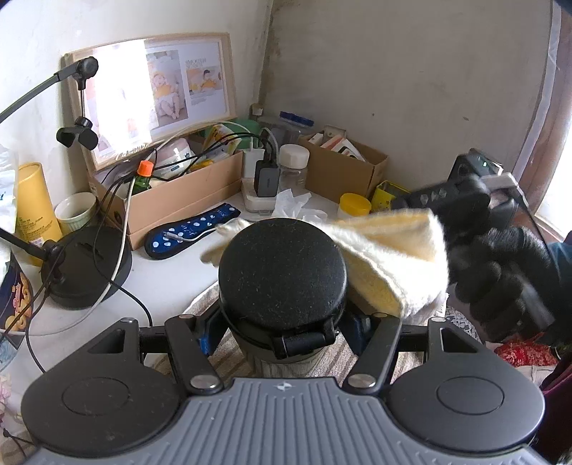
I want to know how far pixel (x=225, y=96) is from the camera.
(a) 32.7 cm (b) 56.4 cm
b
pixel (x=199, y=265) further than 80 cm from cam
(a) Yes (b) No
b
Pixel (x=402, y=83) is how far from the camera?
(a) 12.8 cm (b) 6.5 cm (c) 25.3 cm (d) 49.8 cm
d
